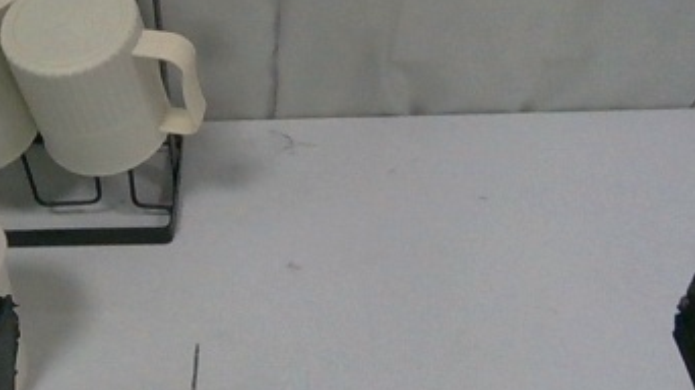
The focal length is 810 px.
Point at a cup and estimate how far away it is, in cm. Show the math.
Position in the image: (82, 53)
Opposite edges: (27, 101), (175, 34)
Size in pixels = sqrt((175 - 27)^2 + (101 - 34)^2) = 162 px
Actual size: about 8.9 cm
Depth = focal length * actual size / size in pixels = 810 * 8.9 / 162 = 44.5 cm
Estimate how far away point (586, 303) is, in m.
0.47
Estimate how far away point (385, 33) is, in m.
0.59
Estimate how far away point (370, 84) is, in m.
0.62
